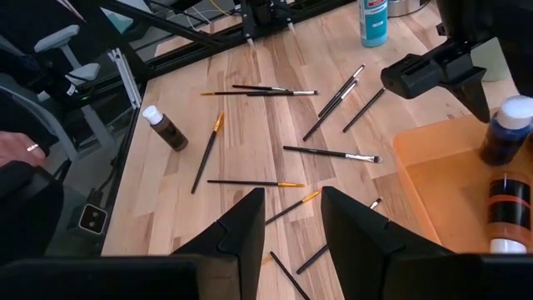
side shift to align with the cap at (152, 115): 8 inches to the left
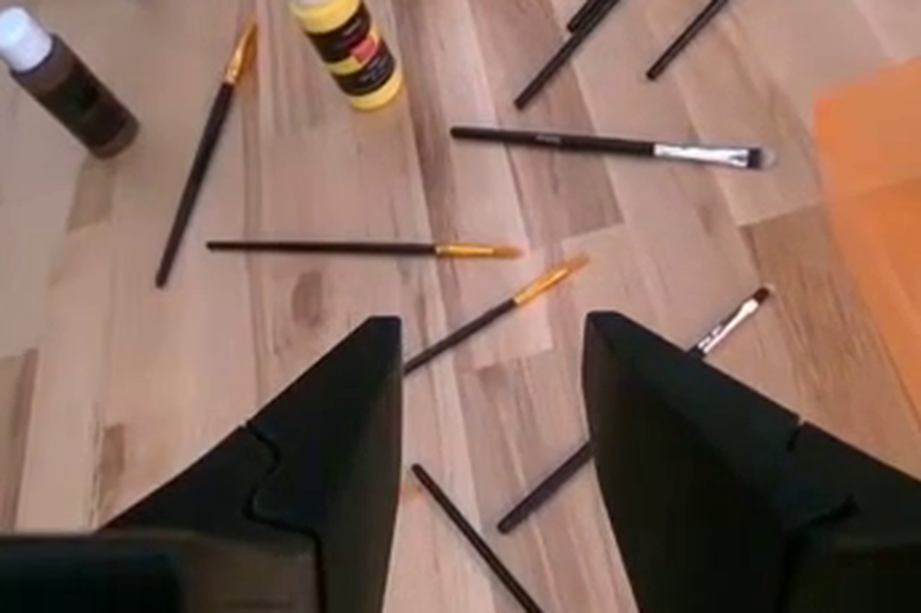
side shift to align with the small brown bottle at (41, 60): 8 inches to the left
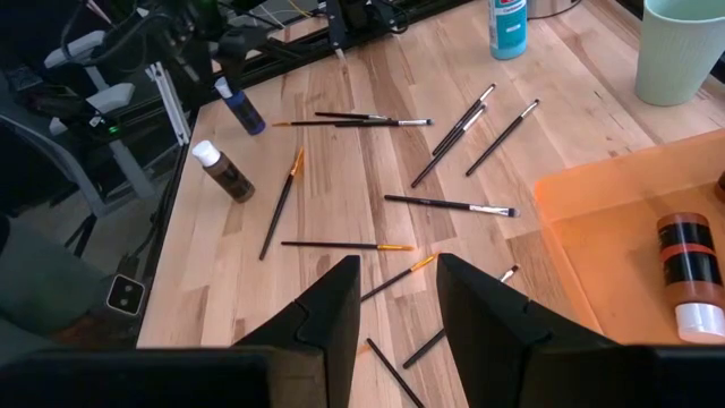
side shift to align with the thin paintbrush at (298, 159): 5 inches to the left
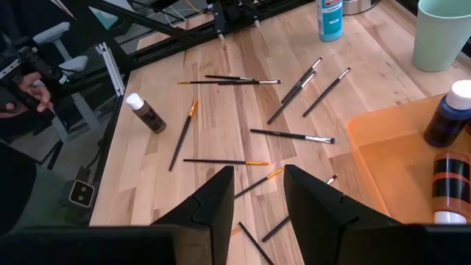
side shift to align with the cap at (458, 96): 9 inches to the right
